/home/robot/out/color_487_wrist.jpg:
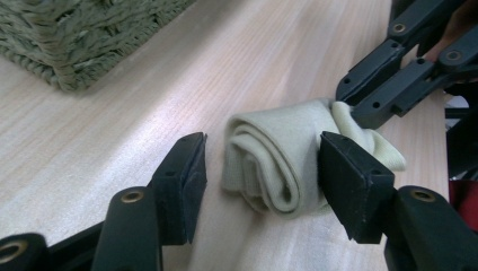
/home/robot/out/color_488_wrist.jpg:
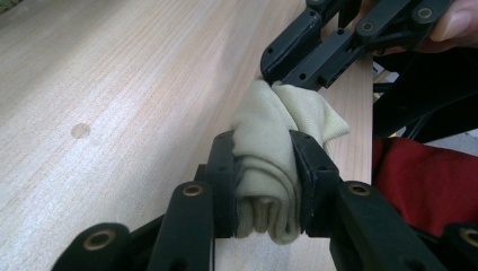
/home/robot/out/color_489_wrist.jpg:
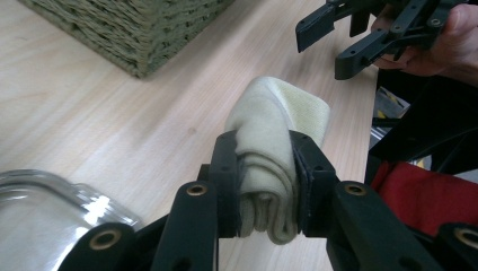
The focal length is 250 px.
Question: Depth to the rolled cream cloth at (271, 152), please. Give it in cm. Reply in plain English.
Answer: Maybe 8.5 centimeters.

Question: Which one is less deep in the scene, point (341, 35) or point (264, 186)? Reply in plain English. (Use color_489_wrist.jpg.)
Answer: That's point (264, 186).

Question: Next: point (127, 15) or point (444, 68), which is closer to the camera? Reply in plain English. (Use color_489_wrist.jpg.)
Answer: Point (127, 15).

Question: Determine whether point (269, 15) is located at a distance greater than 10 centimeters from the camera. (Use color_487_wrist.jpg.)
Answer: yes

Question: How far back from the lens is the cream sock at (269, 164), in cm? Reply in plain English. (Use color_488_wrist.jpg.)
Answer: Close to 7.7 centimeters.

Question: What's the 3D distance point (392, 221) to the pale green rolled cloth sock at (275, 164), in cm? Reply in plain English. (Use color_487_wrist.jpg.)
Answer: 3.7 centimeters

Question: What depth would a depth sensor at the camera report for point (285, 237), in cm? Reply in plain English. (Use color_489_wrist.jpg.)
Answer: About 9.0 centimeters from the camera.

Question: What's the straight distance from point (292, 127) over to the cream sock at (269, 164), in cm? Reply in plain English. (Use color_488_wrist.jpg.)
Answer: ~1.9 centimeters

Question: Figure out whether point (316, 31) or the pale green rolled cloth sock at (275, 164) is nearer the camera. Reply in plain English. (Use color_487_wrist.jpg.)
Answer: The pale green rolled cloth sock at (275, 164) is nearer the lens.

